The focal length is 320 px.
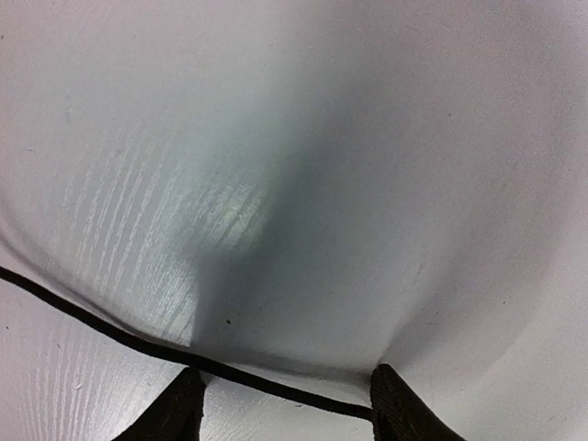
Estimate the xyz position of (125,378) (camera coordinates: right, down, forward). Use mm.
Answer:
(-59, 58, 96)

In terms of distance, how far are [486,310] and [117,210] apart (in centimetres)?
11.8

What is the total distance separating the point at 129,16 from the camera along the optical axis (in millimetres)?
65

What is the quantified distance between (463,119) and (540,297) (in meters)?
0.07

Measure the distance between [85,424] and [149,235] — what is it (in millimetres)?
111

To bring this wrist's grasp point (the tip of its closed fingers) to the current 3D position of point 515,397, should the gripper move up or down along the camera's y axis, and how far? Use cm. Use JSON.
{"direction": "down", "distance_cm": 2.9}

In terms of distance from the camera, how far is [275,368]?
0.305 feet

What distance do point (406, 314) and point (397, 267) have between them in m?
0.02

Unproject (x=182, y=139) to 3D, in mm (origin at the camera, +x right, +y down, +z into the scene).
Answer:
(-26, -20, 74)

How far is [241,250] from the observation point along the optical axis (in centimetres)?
8.2

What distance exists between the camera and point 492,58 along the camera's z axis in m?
0.07

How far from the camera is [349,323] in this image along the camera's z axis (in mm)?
88

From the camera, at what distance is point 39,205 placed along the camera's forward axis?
79 mm

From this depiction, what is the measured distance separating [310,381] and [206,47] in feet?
0.34

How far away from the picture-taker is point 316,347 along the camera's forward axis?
9.1cm

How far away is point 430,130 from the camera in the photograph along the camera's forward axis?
74 mm

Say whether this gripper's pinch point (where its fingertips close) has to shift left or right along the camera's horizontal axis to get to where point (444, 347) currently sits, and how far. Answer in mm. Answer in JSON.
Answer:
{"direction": "right", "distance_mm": 50}

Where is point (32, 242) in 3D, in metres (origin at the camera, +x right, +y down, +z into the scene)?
(-0.085, 0.007, 0.082)

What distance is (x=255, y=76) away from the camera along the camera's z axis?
2.77 inches

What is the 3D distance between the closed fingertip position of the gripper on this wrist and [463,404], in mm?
74

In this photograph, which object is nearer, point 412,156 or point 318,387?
point 412,156

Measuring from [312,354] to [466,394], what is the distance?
0.07 meters

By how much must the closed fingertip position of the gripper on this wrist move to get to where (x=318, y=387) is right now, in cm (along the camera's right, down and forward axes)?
(0.8, 0.4, 0.2)
